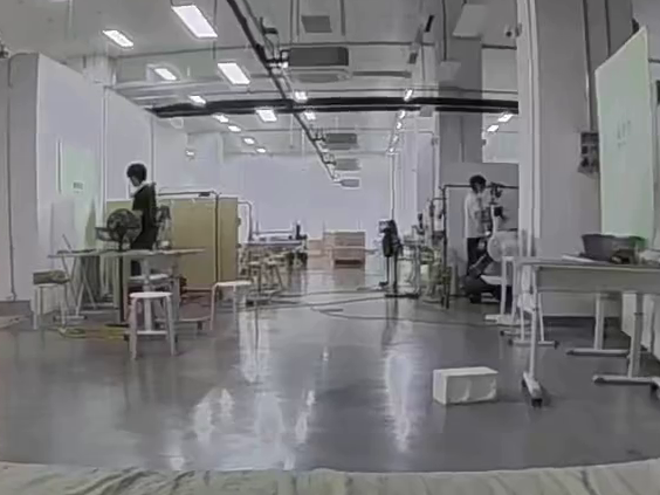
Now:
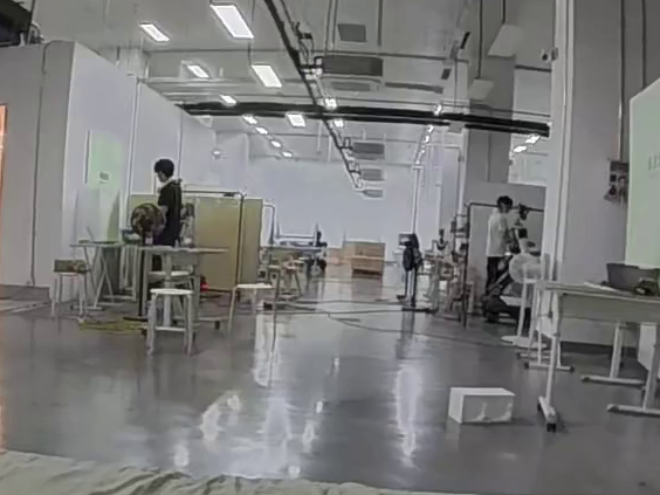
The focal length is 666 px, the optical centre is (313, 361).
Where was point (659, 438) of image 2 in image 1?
[646, 405]
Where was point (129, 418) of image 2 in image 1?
[118, 423]
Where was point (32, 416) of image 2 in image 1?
[22, 428]
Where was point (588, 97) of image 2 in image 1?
[554, 71]
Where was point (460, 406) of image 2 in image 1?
[444, 387]
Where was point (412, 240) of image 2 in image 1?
[391, 227]
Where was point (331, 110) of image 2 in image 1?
[301, 103]
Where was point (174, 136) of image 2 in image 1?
[146, 140]
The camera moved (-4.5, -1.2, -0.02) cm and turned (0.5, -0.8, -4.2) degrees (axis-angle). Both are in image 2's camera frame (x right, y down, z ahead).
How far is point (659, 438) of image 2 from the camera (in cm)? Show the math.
Same point in image 1: (646, 405)
Lens distortion: too large to triangulate
Depth by eye ≈ 317.2 cm
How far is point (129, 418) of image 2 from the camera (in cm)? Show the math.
Same point in image 1: (118, 423)
Lens distortion: small
With the camera's turn undone = (118, 423) rotated by (-0.5, 0.8, 4.2) degrees = (124, 415)
Disparity in x = 124 - 129 = -5 px, too small to triangulate
Depth by eye ≈ 316.4 cm
